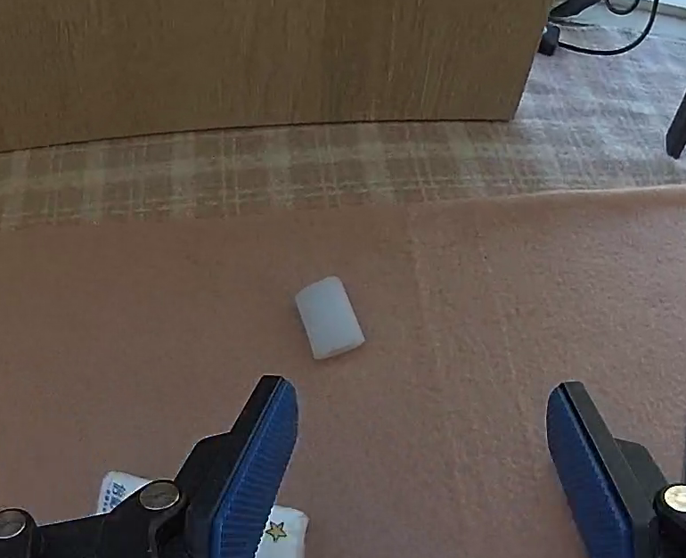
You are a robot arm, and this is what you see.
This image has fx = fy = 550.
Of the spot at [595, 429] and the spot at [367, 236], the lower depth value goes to the spot at [595, 429].
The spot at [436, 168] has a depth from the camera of 26.7 cm.
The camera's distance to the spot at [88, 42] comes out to 21.0 cm.
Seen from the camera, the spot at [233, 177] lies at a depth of 25.5 cm.
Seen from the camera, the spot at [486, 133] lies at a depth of 27.9 cm.
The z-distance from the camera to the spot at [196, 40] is 22.1 cm.
